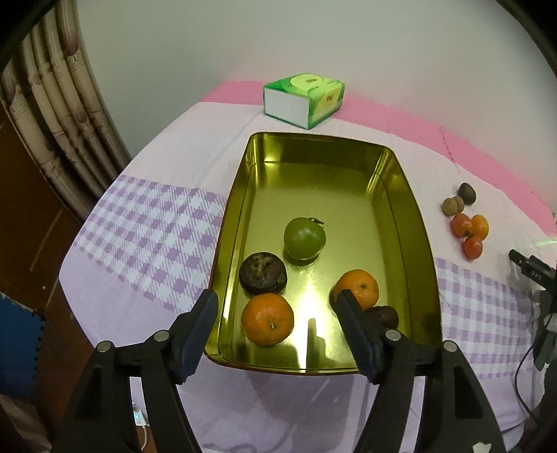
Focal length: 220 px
What's the green round fruit at pixel (304, 236)'s width?
[A] 3.6 cm
[B] 2.4 cm
[A] 3.6 cm
Now determine: the green round fruit at pixel (304, 236) or the gold tin tray, which is farther from the camera?
[A] the green round fruit
[B] the gold tin tray
[B] the gold tin tray
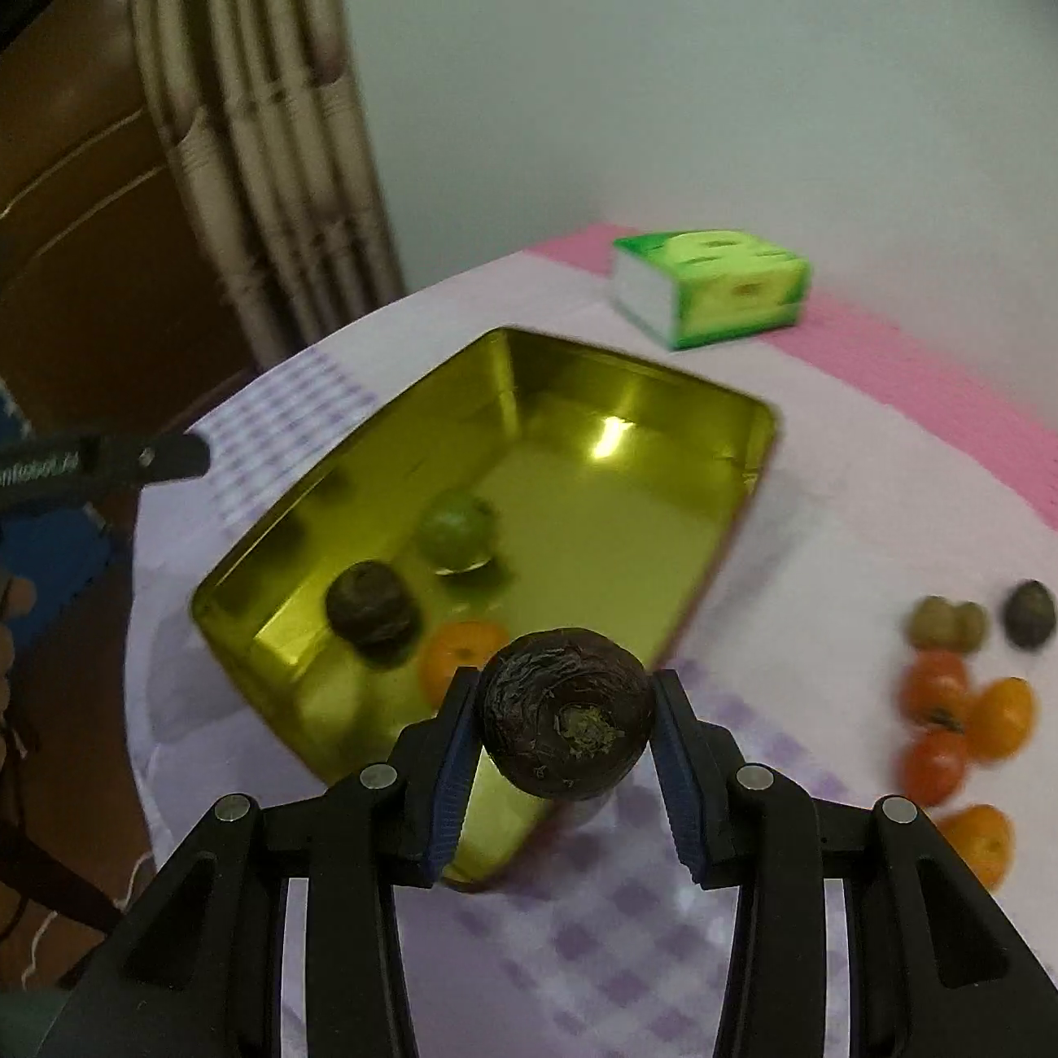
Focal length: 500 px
Now determine: the dark wrinkled round fruit at pixel (563, 703) or the green tissue box, which is farther from the camera?
[A] the green tissue box
[B] the dark wrinkled round fruit
[A] the green tissue box
